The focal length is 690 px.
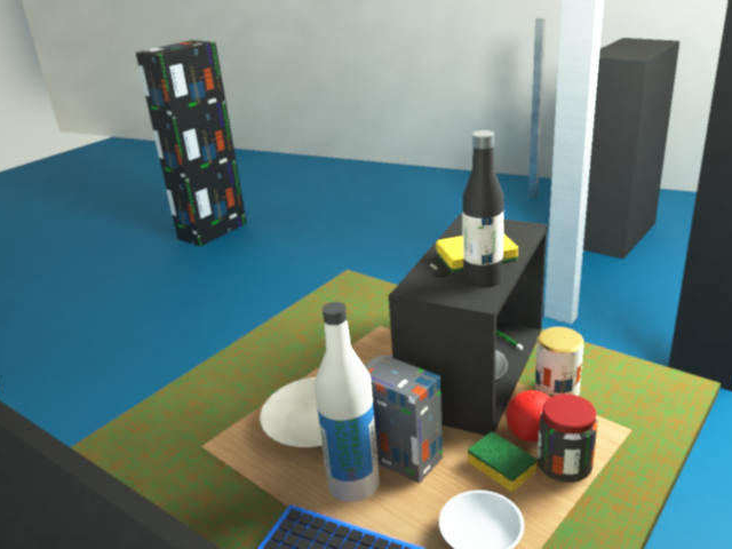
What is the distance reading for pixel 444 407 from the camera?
109.2 cm

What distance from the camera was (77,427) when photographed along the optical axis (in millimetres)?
2360

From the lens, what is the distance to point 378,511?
964mm

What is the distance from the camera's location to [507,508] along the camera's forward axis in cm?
92.5

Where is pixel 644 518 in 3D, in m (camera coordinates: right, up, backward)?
(0.377, -0.331, -0.913)

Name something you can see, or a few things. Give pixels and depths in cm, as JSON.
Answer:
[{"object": "bowl", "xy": [482, 522], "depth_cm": 92.7}, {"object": "jar", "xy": [566, 438], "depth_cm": 93.6}, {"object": "sponge", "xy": [502, 461], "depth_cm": 99.2}, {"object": "bottle", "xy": [483, 217], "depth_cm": 98.2}]

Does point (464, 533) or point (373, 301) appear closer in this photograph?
point (464, 533)

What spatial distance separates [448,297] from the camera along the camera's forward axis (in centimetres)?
101.8

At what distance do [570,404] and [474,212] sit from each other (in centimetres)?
30.7

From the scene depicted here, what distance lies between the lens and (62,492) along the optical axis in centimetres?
68.2

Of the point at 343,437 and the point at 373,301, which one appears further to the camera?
the point at 373,301

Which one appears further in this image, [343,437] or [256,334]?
[256,334]

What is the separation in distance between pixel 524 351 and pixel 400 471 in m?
0.37

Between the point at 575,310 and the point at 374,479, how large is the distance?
1874 millimetres

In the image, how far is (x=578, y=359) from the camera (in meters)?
1.09

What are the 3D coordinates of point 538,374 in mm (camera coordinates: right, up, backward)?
(287, -167, -1133)

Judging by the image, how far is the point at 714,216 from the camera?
203.6cm

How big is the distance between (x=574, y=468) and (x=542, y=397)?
0.399 ft
